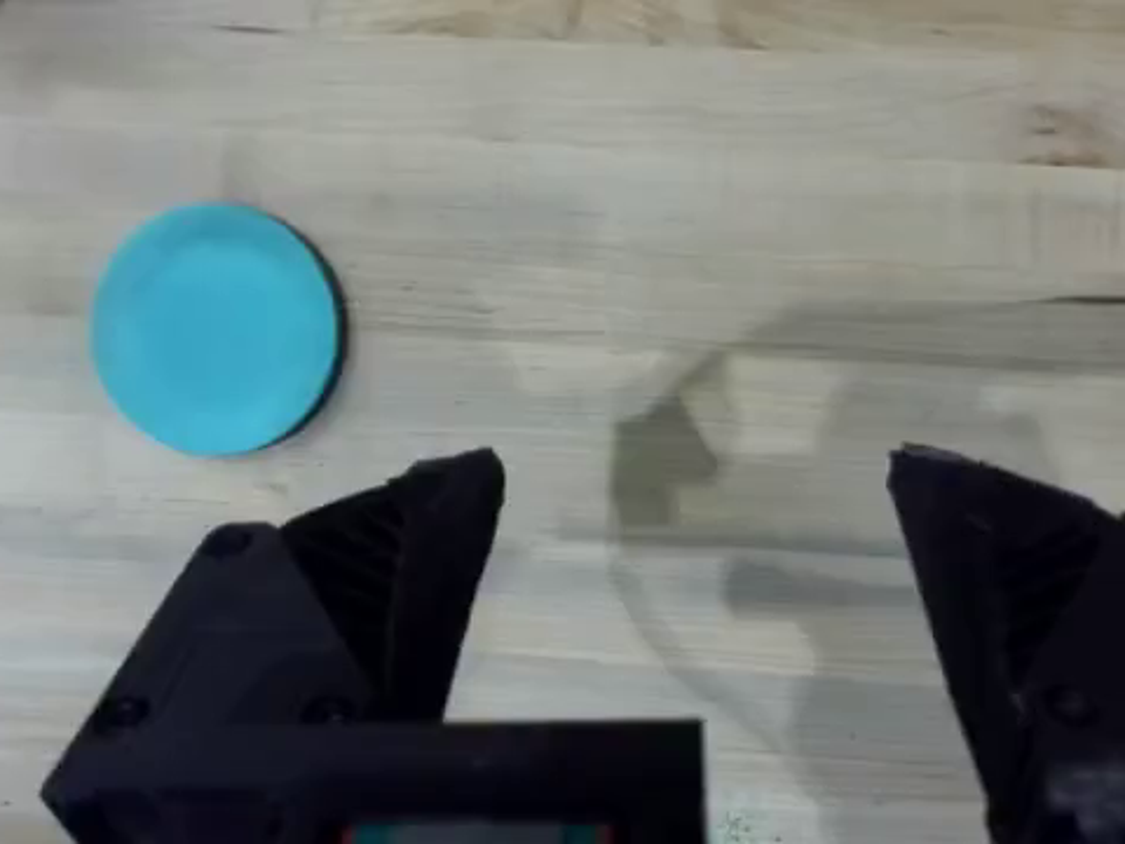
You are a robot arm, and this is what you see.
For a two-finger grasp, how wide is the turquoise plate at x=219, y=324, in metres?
Roughly 0.120 metres
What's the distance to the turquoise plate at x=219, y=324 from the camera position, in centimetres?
Roughly 39.4 centimetres
